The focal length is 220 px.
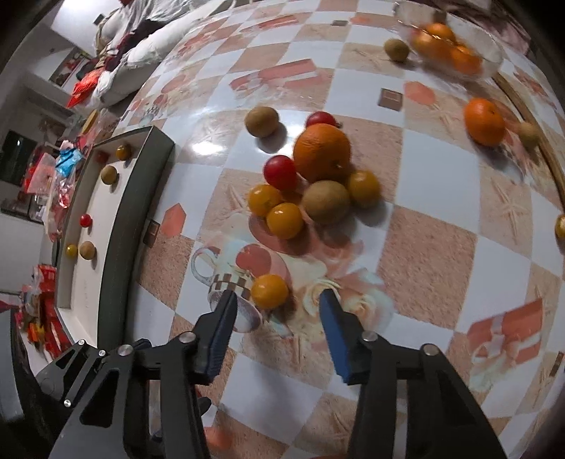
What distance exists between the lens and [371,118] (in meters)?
0.135

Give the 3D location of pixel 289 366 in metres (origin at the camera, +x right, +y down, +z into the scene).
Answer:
(0.008, 0.082, 0.125)

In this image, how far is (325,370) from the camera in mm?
117

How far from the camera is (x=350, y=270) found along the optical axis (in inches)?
4.89

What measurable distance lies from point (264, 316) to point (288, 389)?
0.055 m

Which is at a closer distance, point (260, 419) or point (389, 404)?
point (389, 404)

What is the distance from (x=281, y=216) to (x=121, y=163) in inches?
10.56

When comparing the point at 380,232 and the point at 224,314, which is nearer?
the point at 224,314

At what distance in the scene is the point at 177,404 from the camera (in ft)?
0.145

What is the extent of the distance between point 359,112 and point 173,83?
0.287 m

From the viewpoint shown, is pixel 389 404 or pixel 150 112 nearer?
pixel 389 404

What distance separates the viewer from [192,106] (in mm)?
206

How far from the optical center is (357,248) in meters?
0.125

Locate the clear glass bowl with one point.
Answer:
(489,53)

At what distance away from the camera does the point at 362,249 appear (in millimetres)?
124

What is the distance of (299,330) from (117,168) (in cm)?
31.3

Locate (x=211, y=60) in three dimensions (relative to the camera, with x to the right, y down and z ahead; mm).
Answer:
(-95, -262, 223)

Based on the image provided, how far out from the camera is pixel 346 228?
0.424 ft
